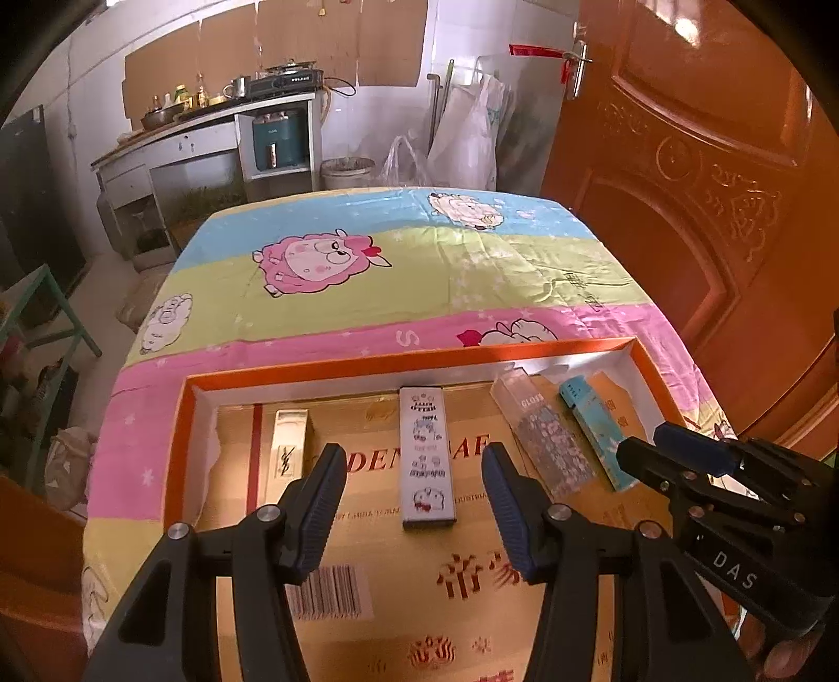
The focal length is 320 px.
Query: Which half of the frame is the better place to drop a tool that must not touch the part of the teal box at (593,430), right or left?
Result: left
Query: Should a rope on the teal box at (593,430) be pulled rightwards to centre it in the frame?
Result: no
